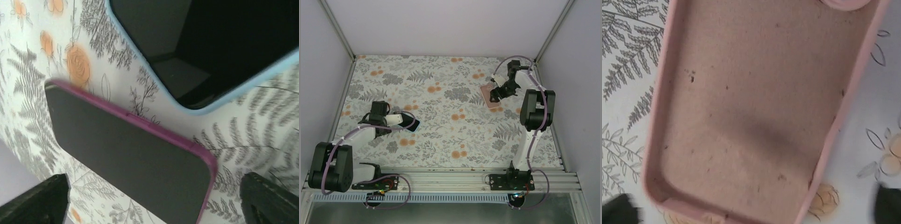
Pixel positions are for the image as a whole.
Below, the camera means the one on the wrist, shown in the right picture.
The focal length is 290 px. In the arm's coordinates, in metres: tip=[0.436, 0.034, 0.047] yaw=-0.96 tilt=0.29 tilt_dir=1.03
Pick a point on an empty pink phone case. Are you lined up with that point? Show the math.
Empty pink phone case: at (765, 89)
Where the gripper would land: (771, 165)
Error right in the image ≈ -0.003 m
Error up in the image ≈ 0.035 m
Image right, in the arm's axes = (cos(yaw), sin(yaw)) = (cos(-0.96), sin(-0.96)) = (0.574, -0.819)
Image up, in the arm's axes = (-sin(yaw), cos(yaw)) = (0.819, 0.574)
Move = error right * image right + error up * image up = -0.003 * (0.574, -0.819) + 0.035 * (0.819, 0.574) = (0.027, 0.023) m
Target = tip + move = (0.436, 0.034) + (0.027, 0.023) = (0.463, 0.057) m
Distance to move = sqrt(0.027^2 + 0.023^2) = 0.035 m
Lined up (within 0.02 m)? 0.035 >= 0.02, so no
